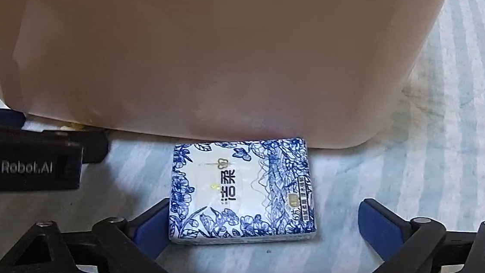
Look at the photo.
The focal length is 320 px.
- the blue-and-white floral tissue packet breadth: 2 in.
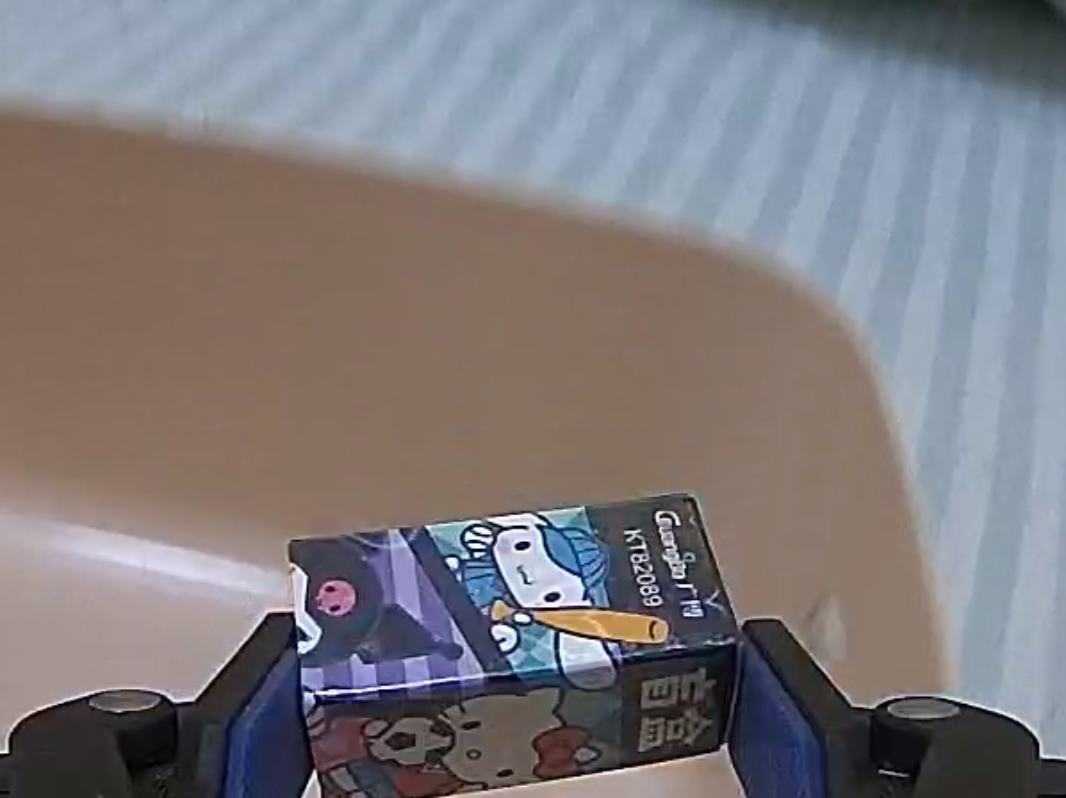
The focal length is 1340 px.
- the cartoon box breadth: 1 in.
